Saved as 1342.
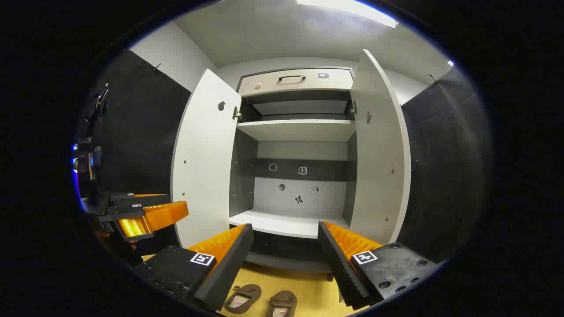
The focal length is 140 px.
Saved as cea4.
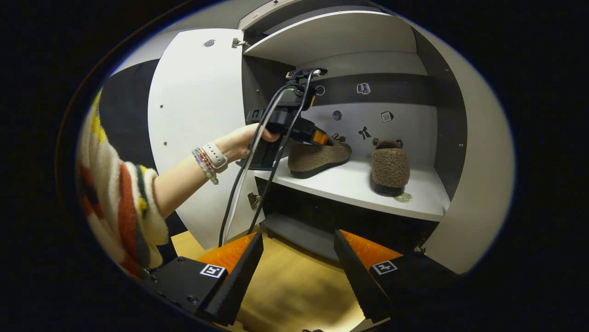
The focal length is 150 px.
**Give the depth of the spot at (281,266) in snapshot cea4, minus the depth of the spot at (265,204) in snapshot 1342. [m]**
-0.367

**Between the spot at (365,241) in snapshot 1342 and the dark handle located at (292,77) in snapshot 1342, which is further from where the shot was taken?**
dark handle located at (292,77) in snapshot 1342

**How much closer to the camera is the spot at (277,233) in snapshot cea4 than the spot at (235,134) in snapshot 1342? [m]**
0.177

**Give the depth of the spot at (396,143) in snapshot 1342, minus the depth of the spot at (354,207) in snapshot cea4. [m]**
-0.292

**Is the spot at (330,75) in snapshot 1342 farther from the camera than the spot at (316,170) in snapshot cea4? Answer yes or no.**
yes

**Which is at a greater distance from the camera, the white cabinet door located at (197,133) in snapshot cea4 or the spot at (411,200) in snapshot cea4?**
white cabinet door located at (197,133) in snapshot cea4

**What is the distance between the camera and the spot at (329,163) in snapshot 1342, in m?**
0.705

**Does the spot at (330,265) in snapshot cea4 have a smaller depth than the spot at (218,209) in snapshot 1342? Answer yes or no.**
yes

